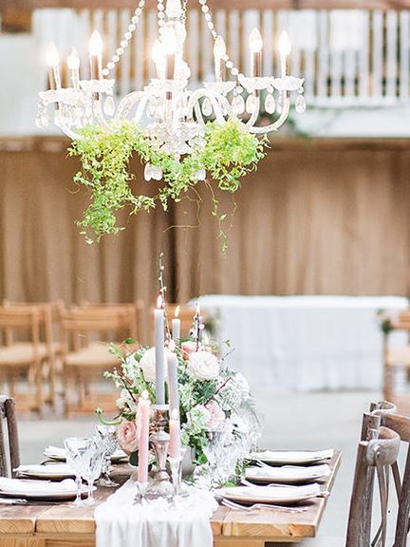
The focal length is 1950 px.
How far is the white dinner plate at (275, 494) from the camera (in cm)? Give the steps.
Opposite edges: (215, 496), (321, 493)
True size ≈ 32.3 cm
Apparent size = √((321 - 215)² + (496 - 493)²) = 106 px
Distance = focal length · true size / apparent size = 1950 · 32.3 / 106 = 594.2 cm
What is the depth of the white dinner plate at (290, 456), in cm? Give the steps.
Opposite edges: (247, 458), (333, 456)
True size ≈ 29.6 cm
Apparent size = √((333 - 247)² + (458 - 456)²) = 86 px
Distance = focal length · true size / apparent size = 1950 · 29.6 / 86 = 671.2 cm
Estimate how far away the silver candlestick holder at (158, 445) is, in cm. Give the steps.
Opposite edges: (159, 406), (158, 496)
True size ≈ 26.8 cm
Apparent size = √((159 - 158)² + (496 - 406)²) = 90 px
Distance = focal length · true size / apparent size = 1950 · 26.8 / 90 = 580.7 cm
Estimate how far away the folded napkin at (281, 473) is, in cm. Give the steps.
Opposite edges: (243, 476), (330, 473)
True size ≈ 28.7 cm
Apparent size = √((330 - 243)² + (476 - 473)²) = 87 px
Distance = focal length · true size / apparent size = 1950 · 28.7 / 87 = 643.3 cm
